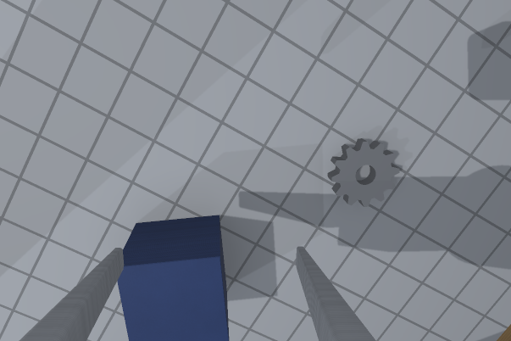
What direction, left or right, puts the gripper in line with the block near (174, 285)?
left
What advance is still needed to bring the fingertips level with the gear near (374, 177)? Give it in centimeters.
9.0 centimeters
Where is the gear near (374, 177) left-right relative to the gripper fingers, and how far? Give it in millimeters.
right by 108 millimeters
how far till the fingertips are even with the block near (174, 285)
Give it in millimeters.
36 millimeters
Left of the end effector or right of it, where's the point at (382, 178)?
right
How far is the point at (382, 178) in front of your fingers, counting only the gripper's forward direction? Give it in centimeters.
9.0 centimeters
